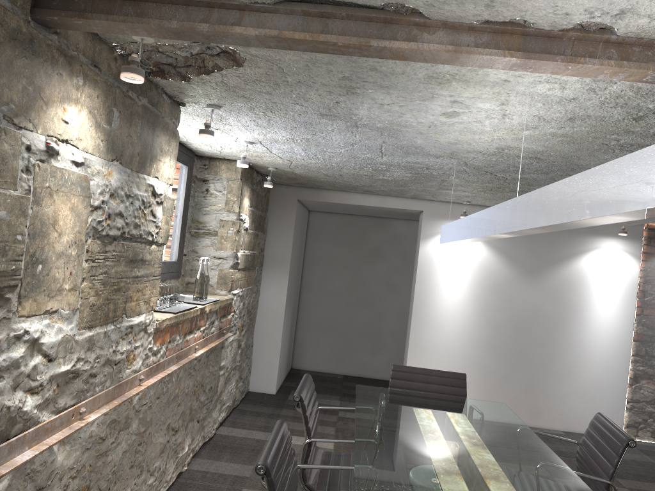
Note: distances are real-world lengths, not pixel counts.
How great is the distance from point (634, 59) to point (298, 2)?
928 millimetres

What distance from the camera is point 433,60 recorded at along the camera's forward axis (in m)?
1.59

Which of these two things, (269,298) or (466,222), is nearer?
(466,222)

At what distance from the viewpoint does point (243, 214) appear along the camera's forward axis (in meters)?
4.61

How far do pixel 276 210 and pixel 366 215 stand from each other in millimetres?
1662

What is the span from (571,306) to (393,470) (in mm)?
4158

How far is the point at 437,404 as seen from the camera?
10.6 feet

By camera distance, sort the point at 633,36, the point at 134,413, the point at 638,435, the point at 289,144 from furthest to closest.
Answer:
the point at 638,435 > the point at 289,144 > the point at 134,413 > the point at 633,36

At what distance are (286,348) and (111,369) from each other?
4.08 m

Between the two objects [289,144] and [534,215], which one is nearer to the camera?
[534,215]

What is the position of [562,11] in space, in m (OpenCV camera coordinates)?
(0.58, -0.58, 1.40)

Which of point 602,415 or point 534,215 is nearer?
point 534,215

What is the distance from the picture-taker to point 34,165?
167 centimetres

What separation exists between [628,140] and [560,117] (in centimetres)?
47

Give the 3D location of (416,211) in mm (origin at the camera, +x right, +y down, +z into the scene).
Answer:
(927, -356, 5894)

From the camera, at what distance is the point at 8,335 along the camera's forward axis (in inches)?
63.5

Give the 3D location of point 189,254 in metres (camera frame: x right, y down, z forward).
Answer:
(-1.09, 0.07, 4.48)

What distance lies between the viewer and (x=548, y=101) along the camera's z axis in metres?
2.14

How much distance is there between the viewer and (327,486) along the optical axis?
2.61 m

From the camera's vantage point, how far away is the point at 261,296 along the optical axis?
19.1 ft

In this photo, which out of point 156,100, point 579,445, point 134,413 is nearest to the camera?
point 156,100

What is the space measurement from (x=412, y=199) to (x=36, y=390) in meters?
4.46

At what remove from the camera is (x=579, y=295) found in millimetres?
5656
